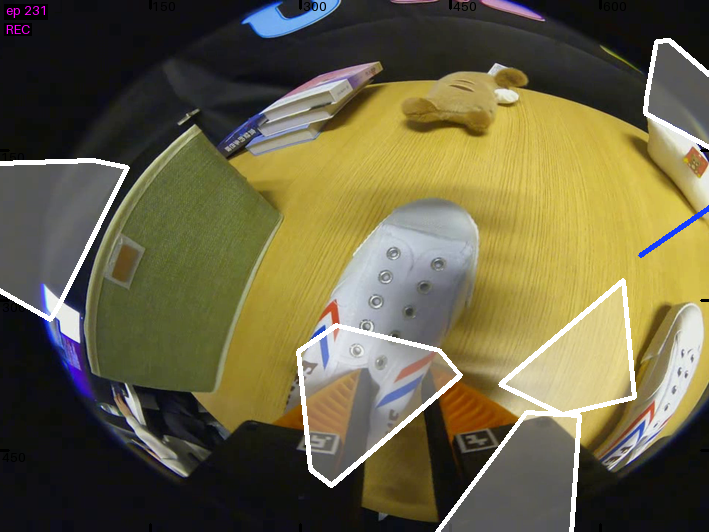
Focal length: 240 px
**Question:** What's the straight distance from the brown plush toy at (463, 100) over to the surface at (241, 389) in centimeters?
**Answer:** 48.0 centimetres

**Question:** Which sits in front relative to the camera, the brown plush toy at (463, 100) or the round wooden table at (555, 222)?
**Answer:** the round wooden table

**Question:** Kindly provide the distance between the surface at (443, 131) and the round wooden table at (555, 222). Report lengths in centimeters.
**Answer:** 21.3 centimetres

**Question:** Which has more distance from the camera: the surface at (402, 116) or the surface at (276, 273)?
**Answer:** the surface at (402, 116)

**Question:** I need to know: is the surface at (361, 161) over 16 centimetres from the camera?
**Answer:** yes

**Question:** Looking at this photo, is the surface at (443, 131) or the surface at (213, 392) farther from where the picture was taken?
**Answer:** the surface at (443, 131)

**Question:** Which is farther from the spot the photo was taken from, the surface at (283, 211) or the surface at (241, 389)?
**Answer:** the surface at (283, 211)

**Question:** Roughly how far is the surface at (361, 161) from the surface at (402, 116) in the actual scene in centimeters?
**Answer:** 14.9 centimetres

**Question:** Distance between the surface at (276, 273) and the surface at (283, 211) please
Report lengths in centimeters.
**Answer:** 10.2 centimetres

